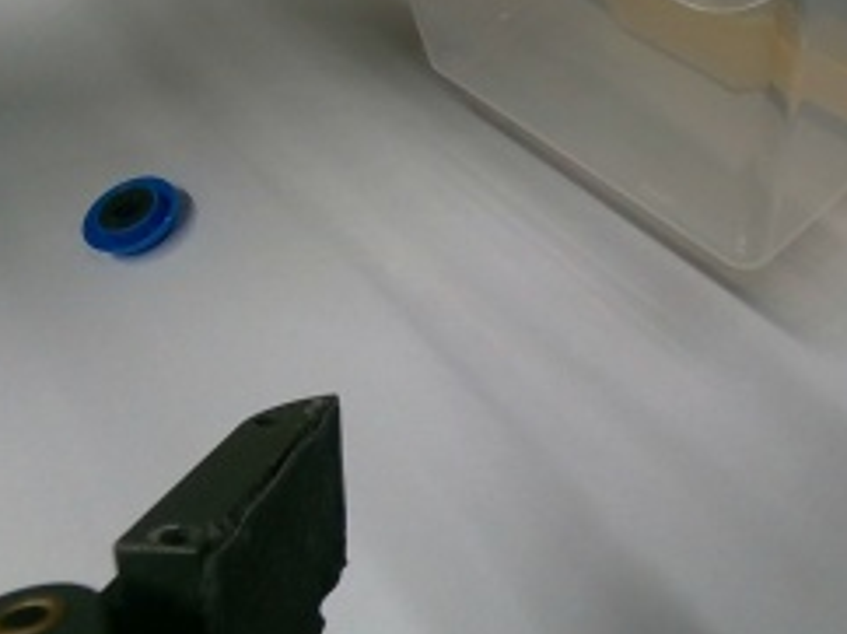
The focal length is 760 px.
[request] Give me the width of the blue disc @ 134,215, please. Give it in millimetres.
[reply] 29 mm.
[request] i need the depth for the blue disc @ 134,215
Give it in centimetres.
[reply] 23 cm.
